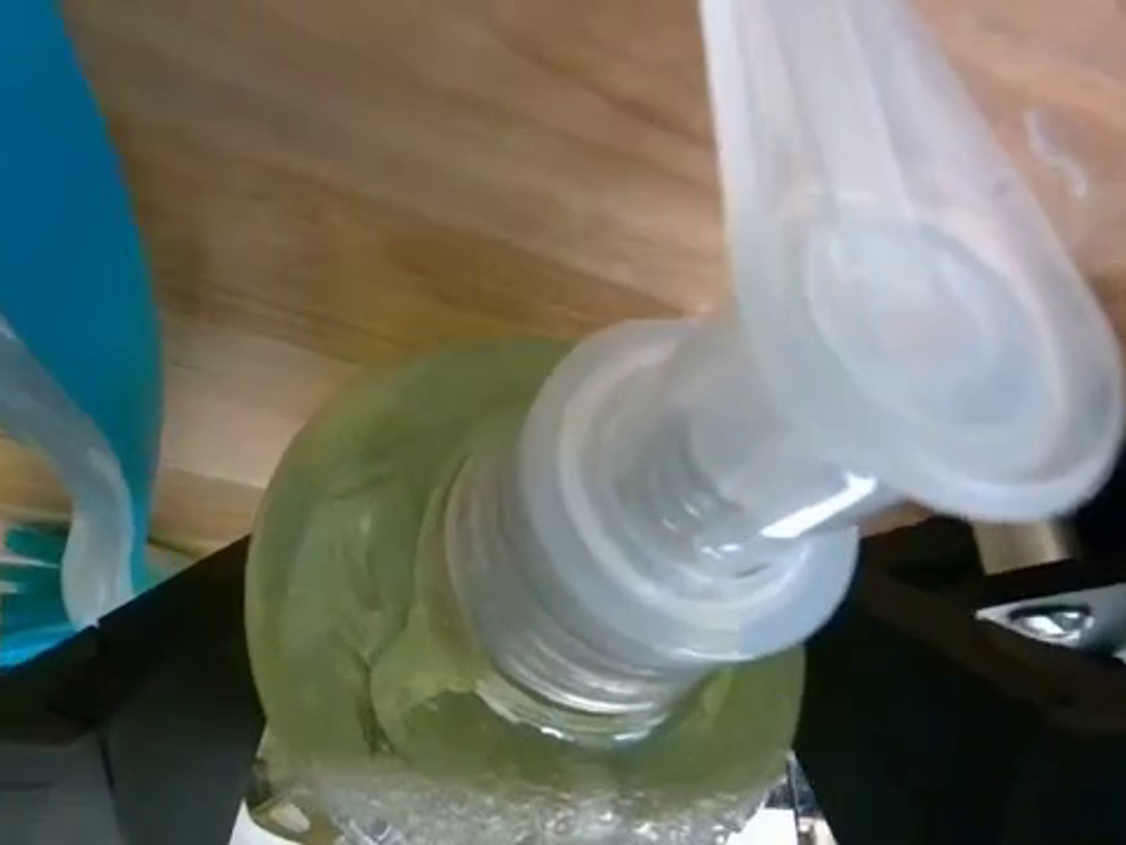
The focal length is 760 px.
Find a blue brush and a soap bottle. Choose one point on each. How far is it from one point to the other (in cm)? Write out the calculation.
Blue brush: at (41, 259), depth ≈ 7.4 cm
Soap bottle: at (507, 613), depth ≈ 6.7 cm
Gap in the image plane ≈ 5.5 cm
Depth gap = 7.4 - 6.7 = 0.7 cm
Total distance = √(gap in the image plane² + depth gap²) = √(5.5² + 0.7²) = 5.5 cm
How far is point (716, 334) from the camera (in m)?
0.061
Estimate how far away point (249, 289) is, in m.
0.092
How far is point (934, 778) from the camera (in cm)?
6.9
